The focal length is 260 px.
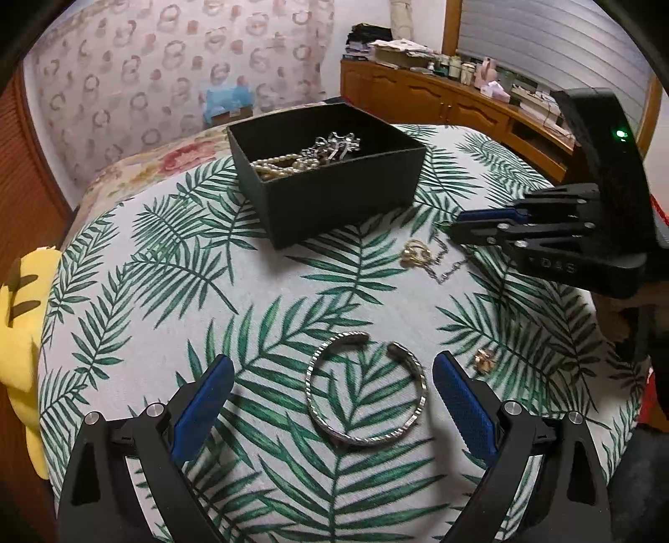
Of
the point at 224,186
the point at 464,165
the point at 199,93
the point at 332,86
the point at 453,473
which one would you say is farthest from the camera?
the point at 332,86

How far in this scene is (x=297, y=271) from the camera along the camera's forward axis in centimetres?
16.8

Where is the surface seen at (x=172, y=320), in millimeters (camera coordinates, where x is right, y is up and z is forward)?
(-106, -24, 144)

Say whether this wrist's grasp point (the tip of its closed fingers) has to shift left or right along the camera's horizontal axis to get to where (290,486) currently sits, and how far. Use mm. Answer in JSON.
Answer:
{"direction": "left", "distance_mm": 21}

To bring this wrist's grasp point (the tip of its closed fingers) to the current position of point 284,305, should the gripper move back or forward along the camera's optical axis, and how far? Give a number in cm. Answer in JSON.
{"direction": "forward", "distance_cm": 2.3}

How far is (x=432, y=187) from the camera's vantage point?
0.759 feet

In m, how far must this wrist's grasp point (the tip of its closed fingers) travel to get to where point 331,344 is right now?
0.009

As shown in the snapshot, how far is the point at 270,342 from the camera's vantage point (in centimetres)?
14.0

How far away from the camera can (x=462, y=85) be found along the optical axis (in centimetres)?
105.0

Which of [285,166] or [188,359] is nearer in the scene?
[188,359]

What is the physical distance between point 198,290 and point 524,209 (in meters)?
0.247

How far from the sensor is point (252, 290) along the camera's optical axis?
0.159 m

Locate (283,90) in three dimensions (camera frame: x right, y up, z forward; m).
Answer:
(-0.401, 1.523, 1.568)

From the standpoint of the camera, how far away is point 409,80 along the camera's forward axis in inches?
47.10

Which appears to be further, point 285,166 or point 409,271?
point 285,166

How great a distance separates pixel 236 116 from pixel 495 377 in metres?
1.923

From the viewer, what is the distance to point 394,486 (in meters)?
0.095

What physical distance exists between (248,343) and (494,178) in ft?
1.067

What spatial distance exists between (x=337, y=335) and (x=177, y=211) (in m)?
0.192

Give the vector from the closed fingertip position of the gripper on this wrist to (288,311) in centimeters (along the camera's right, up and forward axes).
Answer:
(-2.7, 1.9, 2.0)

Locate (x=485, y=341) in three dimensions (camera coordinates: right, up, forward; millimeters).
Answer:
(96, -36, 140)

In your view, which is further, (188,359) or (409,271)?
(409,271)

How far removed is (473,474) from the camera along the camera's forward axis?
0.095 metres

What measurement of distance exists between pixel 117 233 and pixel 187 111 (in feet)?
6.142

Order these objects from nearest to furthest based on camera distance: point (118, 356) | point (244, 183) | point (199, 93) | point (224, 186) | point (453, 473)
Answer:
point (453, 473)
point (118, 356)
point (244, 183)
point (224, 186)
point (199, 93)

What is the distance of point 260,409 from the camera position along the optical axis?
0.118 metres

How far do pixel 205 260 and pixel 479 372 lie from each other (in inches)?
7.83
